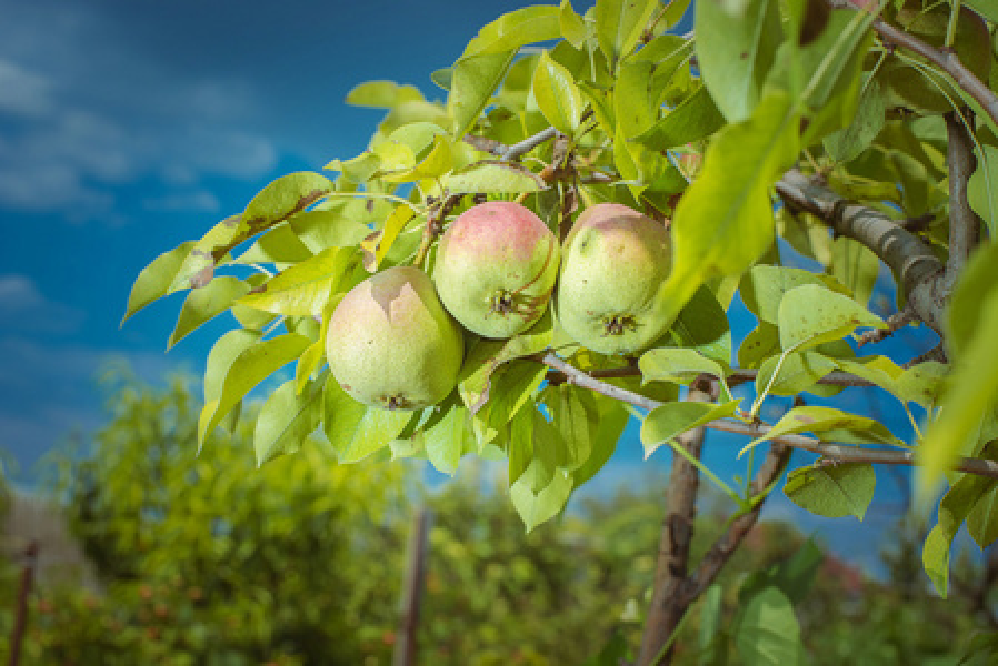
Question: Find the distance between the cluster of fruit and the camera.
Answer: about 46.6 centimetres

Question: The green pear at (x=614, y=280) vs the tree branch at (x=959, y=198): is the first one nearer the camera?
Answer: yes

Question: Which lies at the greater depth: the spot at (x=934, y=556) or the green leaf at (x=732, y=200)?
Answer: the spot at (x=934, y=556)

Question: From the camera, how far is the spot at (x=687, y=225)?
Answer: about 33.0 centimetres

Question: What's the range from the camera to the spot at (x=412, y=303)?
Answer: about 47.3 centimetres

Question: Distance of the spot at (x=425, y=314) from the lens?
Answer: about 47.7 centimetres

